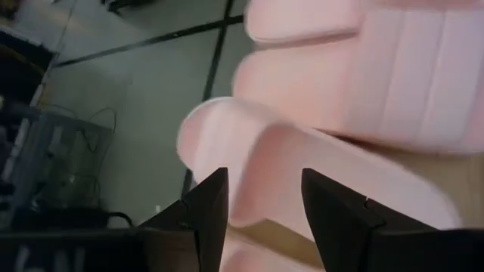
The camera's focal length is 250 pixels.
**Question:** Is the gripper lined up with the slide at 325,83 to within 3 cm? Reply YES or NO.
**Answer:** NO

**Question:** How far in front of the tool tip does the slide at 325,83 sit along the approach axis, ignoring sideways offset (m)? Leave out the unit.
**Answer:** 0.101

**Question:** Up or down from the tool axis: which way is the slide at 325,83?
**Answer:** up

